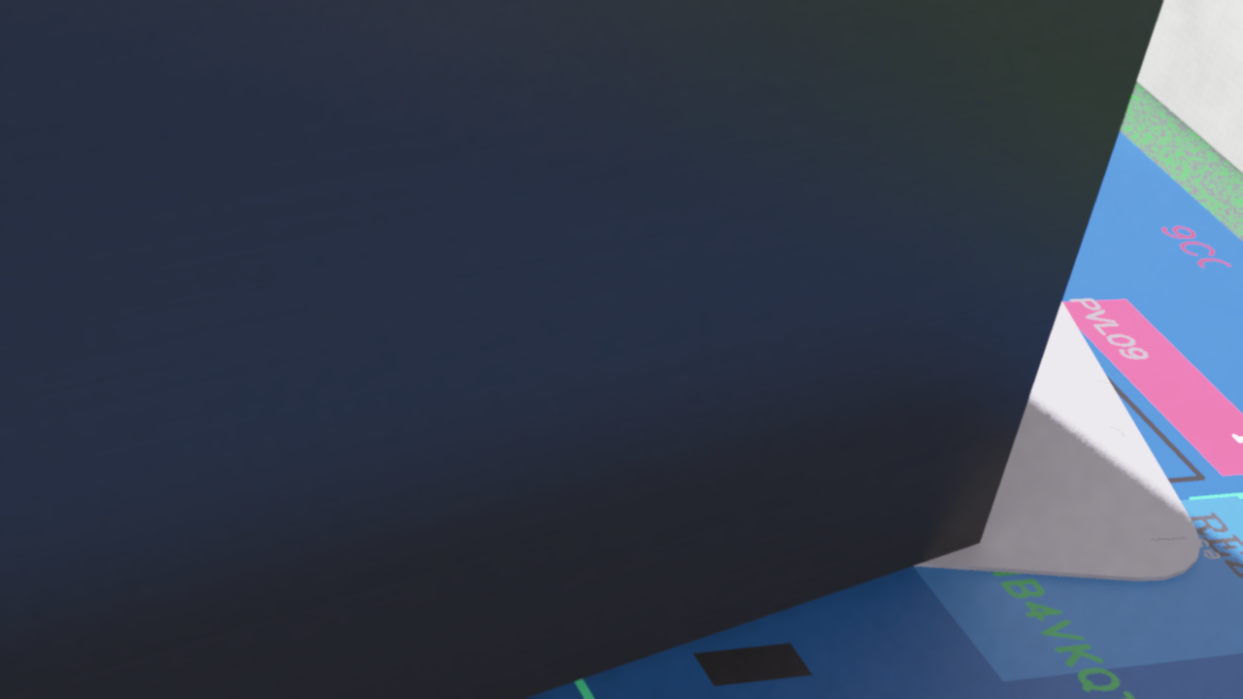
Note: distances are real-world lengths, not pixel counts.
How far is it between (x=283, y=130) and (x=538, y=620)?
104mm

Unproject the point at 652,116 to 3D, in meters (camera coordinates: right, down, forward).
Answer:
(0.004, -0.029, 0.327)

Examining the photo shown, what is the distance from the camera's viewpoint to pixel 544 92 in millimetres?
313

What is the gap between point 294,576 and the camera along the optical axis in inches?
13.01

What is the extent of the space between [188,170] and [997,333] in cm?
16.2

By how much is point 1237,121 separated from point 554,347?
221.4 cm

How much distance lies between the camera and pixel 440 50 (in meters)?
0.298

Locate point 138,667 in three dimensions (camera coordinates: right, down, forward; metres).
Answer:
(-0.059, 0.039, 0.321)

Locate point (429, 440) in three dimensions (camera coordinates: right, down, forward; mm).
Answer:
(-25, 12, 333)

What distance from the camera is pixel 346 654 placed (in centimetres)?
34.5

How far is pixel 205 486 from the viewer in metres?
0.311

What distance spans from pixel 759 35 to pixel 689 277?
3.6 centimetres

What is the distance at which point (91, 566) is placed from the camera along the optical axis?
1.005 feet

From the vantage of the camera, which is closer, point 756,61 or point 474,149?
point 474,149

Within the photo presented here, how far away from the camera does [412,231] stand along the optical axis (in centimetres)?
31.1

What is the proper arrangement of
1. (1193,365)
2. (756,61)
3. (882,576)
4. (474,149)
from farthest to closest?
(1193,365)
(882,576)
(756,61)
(474,149)

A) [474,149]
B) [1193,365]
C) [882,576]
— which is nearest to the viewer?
[474,149]

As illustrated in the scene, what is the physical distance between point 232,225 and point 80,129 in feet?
0.085

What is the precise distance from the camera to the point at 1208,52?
8.190 ft

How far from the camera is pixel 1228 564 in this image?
0.449 meters

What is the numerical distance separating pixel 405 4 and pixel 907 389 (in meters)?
0.134

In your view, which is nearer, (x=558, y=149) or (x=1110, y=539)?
(x=558, y=149)
